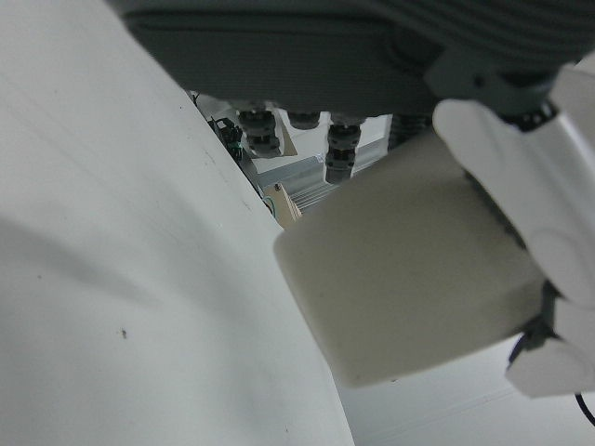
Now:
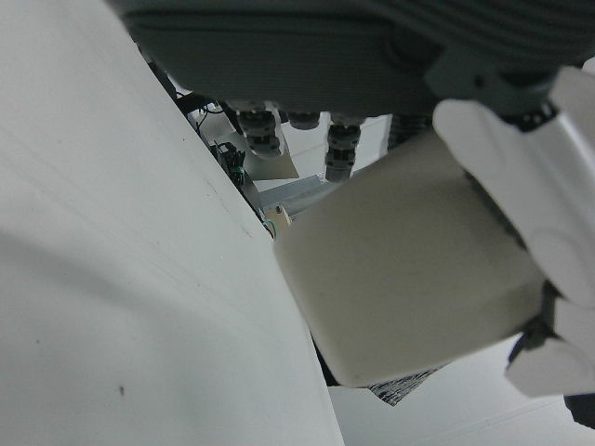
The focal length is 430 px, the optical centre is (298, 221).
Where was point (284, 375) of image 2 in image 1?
[286, 343]
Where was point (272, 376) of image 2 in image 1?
[274, 342]
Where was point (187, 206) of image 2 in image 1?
[186, 172]
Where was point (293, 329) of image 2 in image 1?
[294, 302]
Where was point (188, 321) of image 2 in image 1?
[189, 280]
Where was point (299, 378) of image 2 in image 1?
[301, 348]
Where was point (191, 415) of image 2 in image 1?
[195, 367]
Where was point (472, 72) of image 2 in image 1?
on the gripper
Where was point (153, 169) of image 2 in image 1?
[151, 132]
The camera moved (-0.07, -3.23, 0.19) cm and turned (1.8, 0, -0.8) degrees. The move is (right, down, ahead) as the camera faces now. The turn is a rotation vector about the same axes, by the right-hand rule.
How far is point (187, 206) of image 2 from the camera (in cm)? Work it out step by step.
In image 1: (186, 172)
Lens distortion: small
Corrected for the turn = (186, 172) rotated by (-1.8, 0, 0.8) degrees = (187, 184)
Shift in y = 184 - 206 = -22 px
Pixels from centre = 184 - 221 = -37 px
Depth = (focal length × move down - pixels from centre × move ahead) / shift = (430 × (-3.23) - (-37) × 0.19) / (-22) = (-1388.9 - (-7.03)) / (-22) = -1381.87 / (-22) = 62.8 cm
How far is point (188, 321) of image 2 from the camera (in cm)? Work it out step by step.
In image 1: (189, 280)
Lens distortion: small
Corrected for the turn = (189, 280) rotated by (-1.8, 0, 0.8) degrees = (188, 292)
Shift in y = 292 - 321 = -29 px
Pixels from centre = 292 - 221 = 71 px
Depth = (focal length × move down - pixels from centre × move ahead) / shift = (430 × (-3.23) - 71 × 0.19) / (-29) = (-1388.9 - 13.49) / (-29) = -1402.39 / (-29) = 48.4 cm
